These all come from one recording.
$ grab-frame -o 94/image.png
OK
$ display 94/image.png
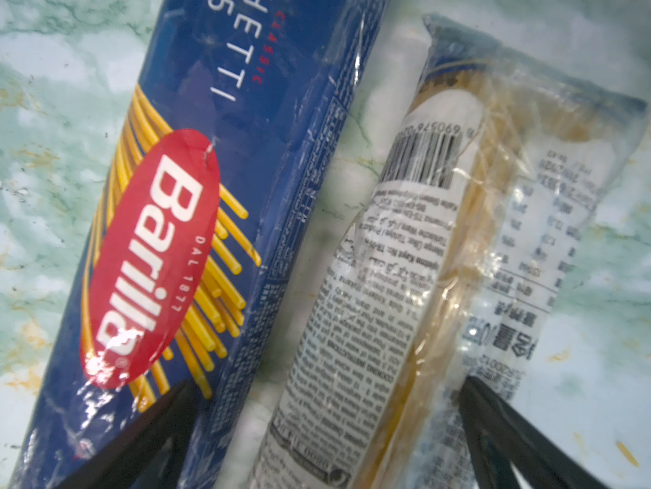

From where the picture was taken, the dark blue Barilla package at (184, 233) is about 8.8 cm away.
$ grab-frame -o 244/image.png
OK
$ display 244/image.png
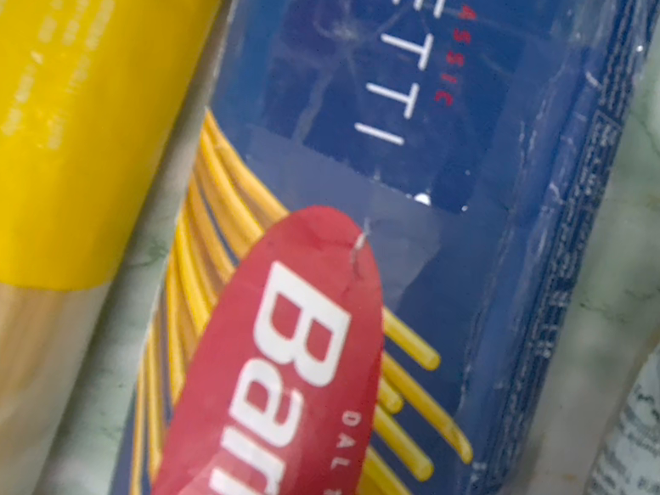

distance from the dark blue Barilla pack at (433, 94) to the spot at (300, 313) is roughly 4.1 cm
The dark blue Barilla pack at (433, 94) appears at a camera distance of 9.4 cm.
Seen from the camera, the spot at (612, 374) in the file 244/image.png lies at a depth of 11.4 cm.
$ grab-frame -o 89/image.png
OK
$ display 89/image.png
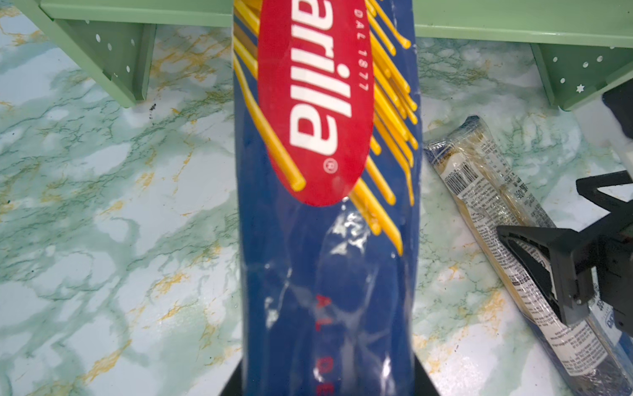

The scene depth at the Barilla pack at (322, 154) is 6.6 cm.
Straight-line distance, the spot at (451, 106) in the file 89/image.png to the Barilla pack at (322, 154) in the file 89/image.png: 32.4 cm.
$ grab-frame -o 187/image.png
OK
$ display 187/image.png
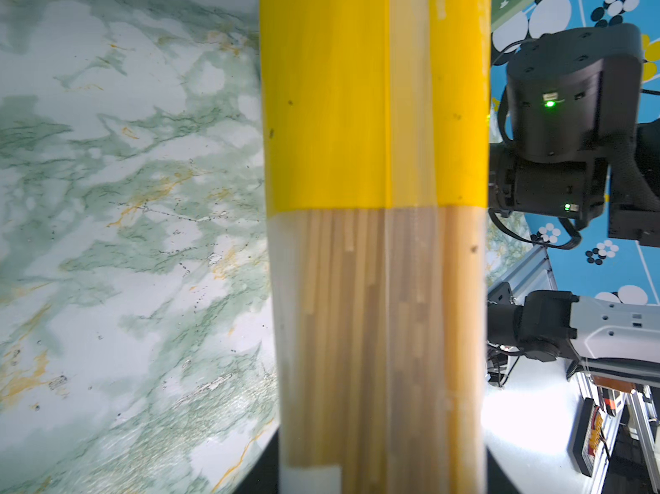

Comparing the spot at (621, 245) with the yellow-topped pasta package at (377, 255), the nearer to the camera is the yellow-topped pasta package at (377, 255).
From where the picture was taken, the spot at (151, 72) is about 27.7 cm away.
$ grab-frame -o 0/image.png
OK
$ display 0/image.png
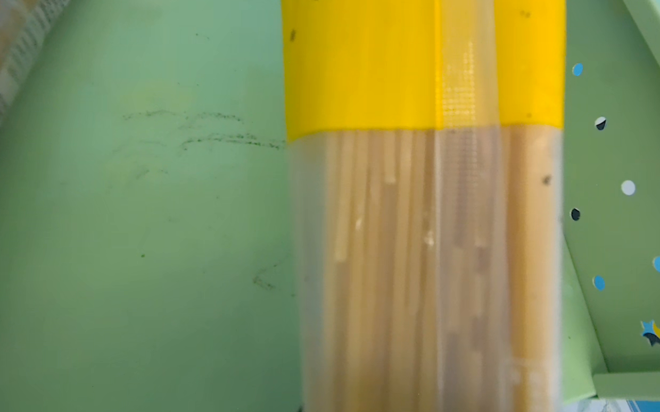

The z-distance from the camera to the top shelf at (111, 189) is 12.0 cm.
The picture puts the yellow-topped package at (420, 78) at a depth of 5.7 cm.
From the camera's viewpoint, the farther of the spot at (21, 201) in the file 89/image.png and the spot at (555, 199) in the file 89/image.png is the spot at (555, 199) in the file 89/image.png.
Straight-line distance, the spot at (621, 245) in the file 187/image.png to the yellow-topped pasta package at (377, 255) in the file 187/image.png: 76.5 cm.
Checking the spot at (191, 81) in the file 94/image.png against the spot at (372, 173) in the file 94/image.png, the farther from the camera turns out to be the spot at (372, 173) in the file 94/image.png.
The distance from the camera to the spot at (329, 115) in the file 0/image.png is 6.0 cm.
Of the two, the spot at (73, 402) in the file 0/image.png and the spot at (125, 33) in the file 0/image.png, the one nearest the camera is the spot at (73, 402) in the file 0/image.png.
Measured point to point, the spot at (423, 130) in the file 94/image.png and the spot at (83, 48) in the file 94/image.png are 16.8 cm apart.
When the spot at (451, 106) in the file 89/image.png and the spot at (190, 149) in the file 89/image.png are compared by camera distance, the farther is the spot at (451, 106) in the file 89/image.png.
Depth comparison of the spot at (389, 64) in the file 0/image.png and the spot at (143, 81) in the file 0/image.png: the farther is the spot at (143, 81) in the file 0/image.png.
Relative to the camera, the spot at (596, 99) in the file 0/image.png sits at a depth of 13.4 cm.
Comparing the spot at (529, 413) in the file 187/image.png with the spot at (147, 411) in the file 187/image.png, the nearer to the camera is the spot at (529, 413) in the file 187/image.png.
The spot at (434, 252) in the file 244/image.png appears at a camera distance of 9.4 cm.
